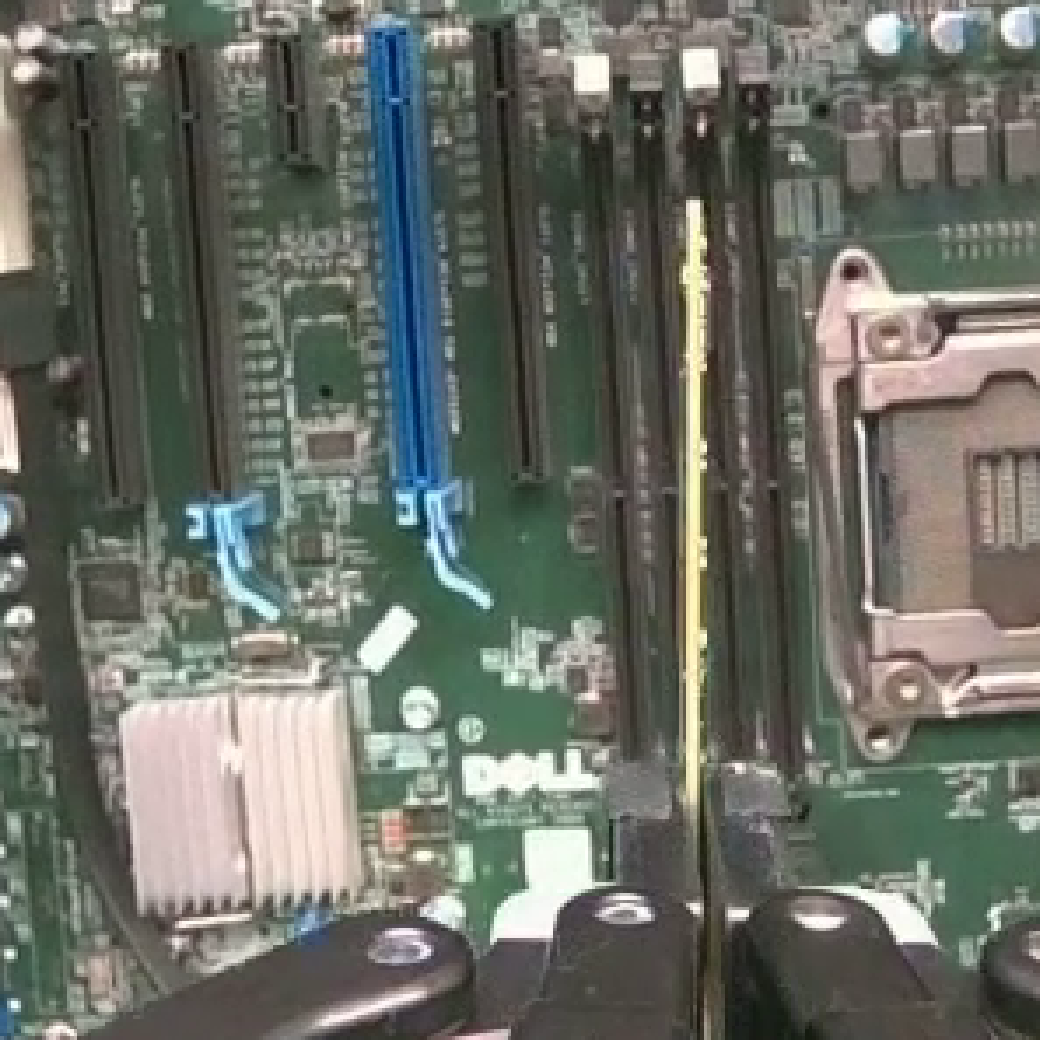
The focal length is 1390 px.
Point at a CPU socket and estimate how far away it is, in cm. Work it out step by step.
Position in the image: (1010, 446)
Opposite edges: (995, 293), (1021, 713)
Span in the image = sqrt((1021 - 995)^2 + (713 - 293)^2) = 421 px
Real span ≈ 8.2 cm
Depth = focal length * real span / span in the image = 1390 * 8.2 / 421 = 27.1 cm
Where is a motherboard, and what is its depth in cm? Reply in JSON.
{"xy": [621, 236], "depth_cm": 27.0}
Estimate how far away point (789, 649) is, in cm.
27.2
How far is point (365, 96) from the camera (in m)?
0.273
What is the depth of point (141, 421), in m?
0.274
